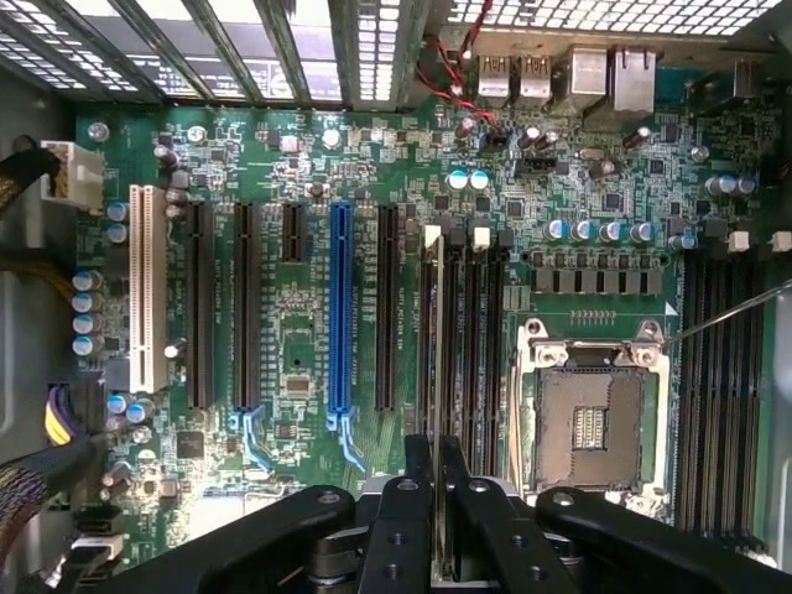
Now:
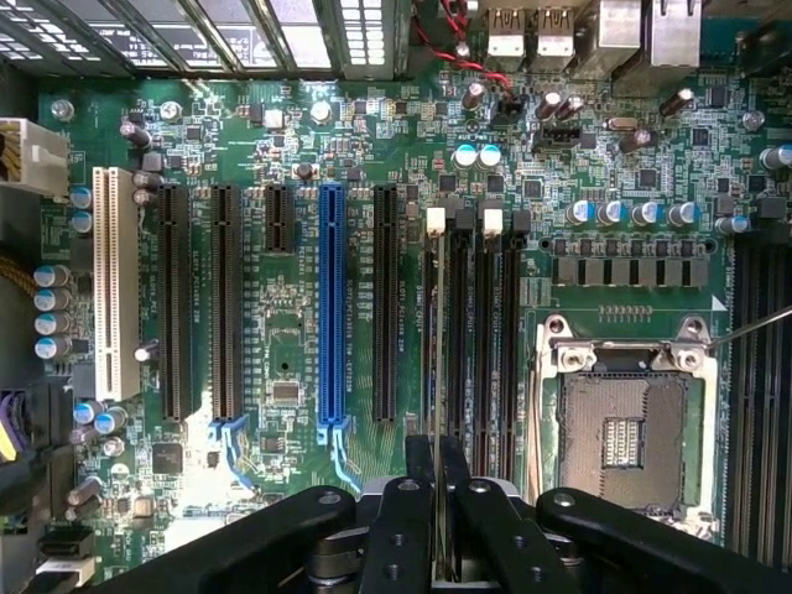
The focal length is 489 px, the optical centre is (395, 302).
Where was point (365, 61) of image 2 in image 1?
[373, 96]
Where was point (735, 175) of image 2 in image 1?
[685, 199]
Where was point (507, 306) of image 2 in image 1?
[492, 310]
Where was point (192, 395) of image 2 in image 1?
[213, 388]
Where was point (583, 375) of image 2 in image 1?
[557, 370]
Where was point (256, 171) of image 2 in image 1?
[273, 189]
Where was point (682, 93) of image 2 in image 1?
[641, 130]
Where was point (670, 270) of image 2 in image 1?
[630, 280]
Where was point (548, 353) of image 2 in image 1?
[527, 351]
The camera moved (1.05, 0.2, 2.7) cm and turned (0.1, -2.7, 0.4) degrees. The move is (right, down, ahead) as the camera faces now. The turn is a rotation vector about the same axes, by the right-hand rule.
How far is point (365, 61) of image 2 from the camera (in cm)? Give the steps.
Match in image 1: (373, 96)
Lens distortion: small
Without the rotation = (373, 96) rotated by (-0.1, 2.7, -0.4) degrees = (395, 97)
Disparity in y = 97 − 61 = 36 px
Pixels from centre = 97 − 302 = -205 px
Depth = (focal length × move down − pixels from centre × move ahead) / disparity = (489 × 0.2 − (-205) × 2.7) / 36 = (97.8 − (-553.5)) / 36 = 651.3 / 36 = 18.1 cm
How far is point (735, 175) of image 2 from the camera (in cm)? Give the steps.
Match in image 1: (685, 199)
Lens distortion: small
Without the rotation = (685, 199) rotated by (-0.1, 2.7, -0.4) degrees = (716, 195)
Disparity in y = 195 − 175 = 20 px
Pixels from centre = 195 − 302 = -107 px
Depth = (focal length × move down − pixels from centre × move ahead) / disparity = (489 × 0.2 − (-107) × 2.7) / 20 = (97.8 − (-288.9)) / 20 = 386.7 / 20 = 19.3 cm
